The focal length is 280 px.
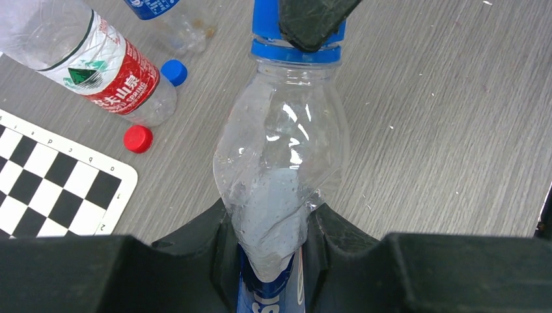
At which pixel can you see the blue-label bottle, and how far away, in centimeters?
[280, 150], 9.0 centimeters

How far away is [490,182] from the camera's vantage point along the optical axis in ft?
0.757

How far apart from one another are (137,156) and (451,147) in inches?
12.72

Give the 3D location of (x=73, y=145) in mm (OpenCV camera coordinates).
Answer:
(-253, -14, 349)

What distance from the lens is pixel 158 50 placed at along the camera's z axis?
36.0 centimetres

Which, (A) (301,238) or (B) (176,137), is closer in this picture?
(A) (301,238)

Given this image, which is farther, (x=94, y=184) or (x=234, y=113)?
(x=94, y=184)

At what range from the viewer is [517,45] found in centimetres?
25.6

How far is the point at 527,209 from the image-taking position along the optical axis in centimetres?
21.9

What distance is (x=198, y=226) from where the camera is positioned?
90 mm

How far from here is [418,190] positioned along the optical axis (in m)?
0.242

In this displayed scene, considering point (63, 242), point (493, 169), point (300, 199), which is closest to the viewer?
point (63, 242)

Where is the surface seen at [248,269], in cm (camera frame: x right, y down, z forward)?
(-1.0, 4.2, 10.5)

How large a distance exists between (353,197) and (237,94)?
165mm

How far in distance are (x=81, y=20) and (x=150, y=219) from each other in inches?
7.46

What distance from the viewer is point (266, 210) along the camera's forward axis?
3.60 inches

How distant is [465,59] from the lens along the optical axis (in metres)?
0.264

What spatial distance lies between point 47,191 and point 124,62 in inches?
8.38
